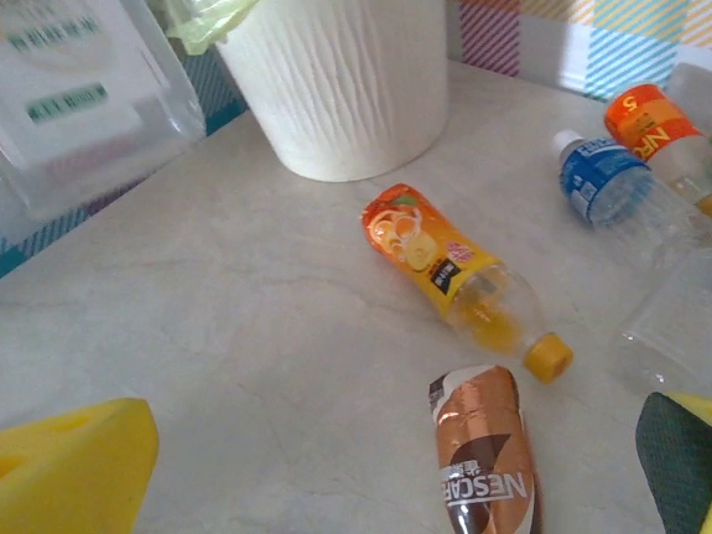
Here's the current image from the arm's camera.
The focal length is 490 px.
claw tip to the orange juice bottle near 487,301 distance (mm): 267
